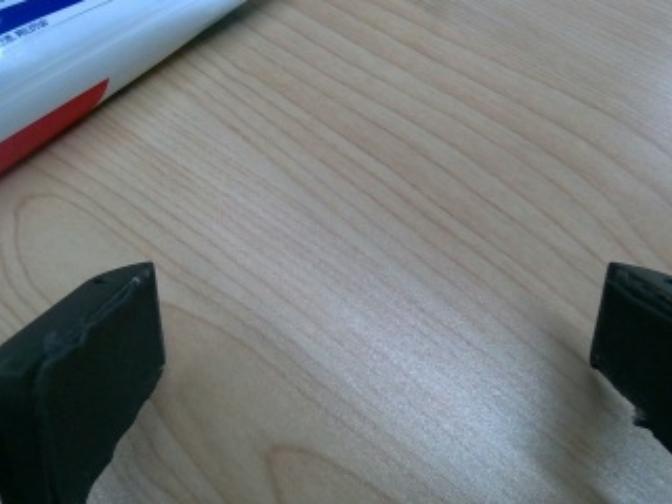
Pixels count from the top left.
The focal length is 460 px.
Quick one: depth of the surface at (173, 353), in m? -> ~0.107 meters.
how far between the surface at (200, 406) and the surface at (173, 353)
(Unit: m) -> ~0.014 meters.
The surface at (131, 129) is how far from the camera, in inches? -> ~5.6 inches.
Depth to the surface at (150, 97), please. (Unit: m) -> ~0.148 meters.
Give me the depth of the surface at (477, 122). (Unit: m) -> ~0.138 meters.
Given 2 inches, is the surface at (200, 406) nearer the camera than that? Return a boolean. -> False
